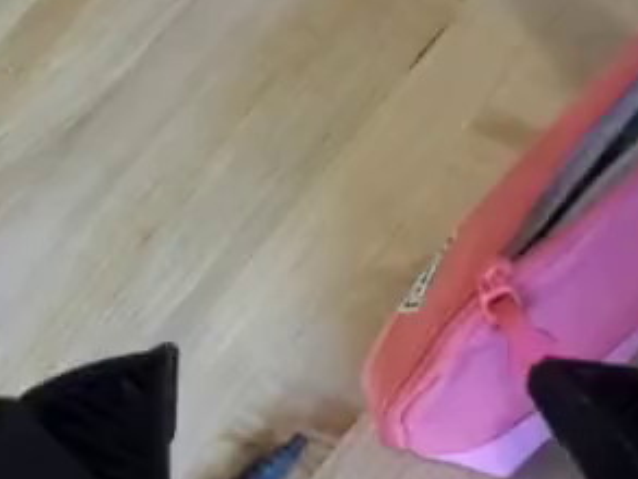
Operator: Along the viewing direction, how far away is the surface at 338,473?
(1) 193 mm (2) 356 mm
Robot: 2
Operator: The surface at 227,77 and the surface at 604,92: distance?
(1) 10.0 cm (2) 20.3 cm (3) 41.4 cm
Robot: 2
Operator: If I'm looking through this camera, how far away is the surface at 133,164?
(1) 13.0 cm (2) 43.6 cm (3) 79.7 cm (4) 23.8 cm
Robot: 2
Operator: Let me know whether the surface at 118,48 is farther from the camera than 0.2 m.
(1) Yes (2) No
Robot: 1
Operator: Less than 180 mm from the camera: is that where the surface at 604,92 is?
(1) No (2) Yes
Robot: 1
